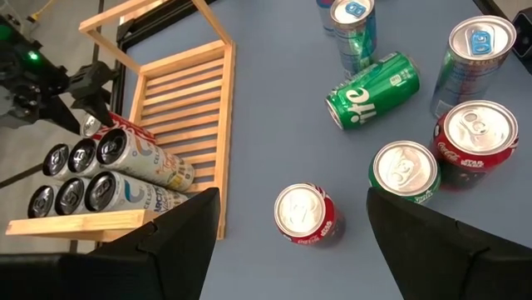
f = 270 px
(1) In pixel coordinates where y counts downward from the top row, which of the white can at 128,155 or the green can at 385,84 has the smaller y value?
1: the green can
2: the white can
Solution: 1
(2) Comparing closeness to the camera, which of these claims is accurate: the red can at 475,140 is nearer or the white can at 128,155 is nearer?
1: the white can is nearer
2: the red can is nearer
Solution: 2
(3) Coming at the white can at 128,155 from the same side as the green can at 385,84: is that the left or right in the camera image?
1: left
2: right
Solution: 2
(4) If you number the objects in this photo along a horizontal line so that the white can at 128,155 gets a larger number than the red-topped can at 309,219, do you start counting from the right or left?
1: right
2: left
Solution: 1
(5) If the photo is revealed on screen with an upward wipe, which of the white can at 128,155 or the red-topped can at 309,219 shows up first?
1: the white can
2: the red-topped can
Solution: 2
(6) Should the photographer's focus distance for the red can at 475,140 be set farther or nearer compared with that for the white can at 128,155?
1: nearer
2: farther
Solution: 1
